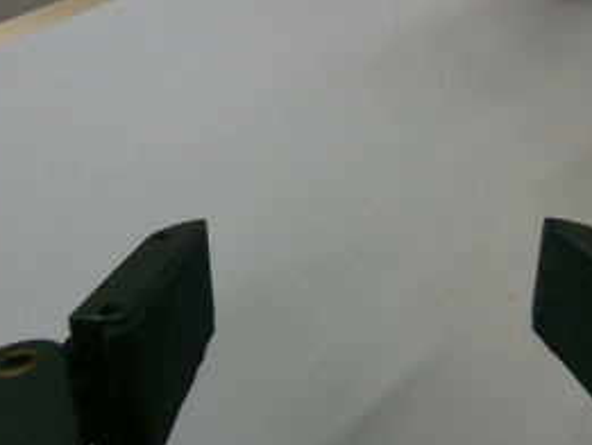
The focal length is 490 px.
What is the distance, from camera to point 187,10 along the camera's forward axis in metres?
0.352

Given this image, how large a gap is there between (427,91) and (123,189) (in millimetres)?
160

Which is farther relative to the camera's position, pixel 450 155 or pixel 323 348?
pixel 450 155

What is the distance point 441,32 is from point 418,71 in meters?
0.044

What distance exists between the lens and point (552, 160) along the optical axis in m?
0.210

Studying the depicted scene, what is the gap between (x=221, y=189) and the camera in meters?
0.228

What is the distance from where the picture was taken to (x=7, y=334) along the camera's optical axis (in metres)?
0.192

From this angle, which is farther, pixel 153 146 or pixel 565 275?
pixel 153 146

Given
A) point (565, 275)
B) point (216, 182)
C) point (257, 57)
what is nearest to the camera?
point (565, 275)

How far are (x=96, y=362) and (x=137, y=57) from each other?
28.7 centimetres

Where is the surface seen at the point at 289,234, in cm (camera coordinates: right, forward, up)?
(-0.2, 20.4, -0.5)

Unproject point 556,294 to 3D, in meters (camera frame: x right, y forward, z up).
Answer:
(0.051, 0.091, -0.014)

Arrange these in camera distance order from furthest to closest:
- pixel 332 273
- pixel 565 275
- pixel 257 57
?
pixel 257 57
pixel 332 273
pixel 565 275

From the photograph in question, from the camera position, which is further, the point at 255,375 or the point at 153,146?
the point at 153,146

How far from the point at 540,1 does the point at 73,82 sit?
29.6 centimetres

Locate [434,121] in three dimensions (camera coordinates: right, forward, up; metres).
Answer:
(0.069, 0.238, 0.050)

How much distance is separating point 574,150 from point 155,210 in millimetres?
190

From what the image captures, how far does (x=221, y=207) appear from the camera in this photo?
0.220 m

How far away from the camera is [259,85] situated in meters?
0.279

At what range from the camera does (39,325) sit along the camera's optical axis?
193 mm

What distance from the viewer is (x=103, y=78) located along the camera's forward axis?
0.306 metres

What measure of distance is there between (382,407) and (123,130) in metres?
0.196

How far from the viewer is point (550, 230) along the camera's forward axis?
3.64 inches
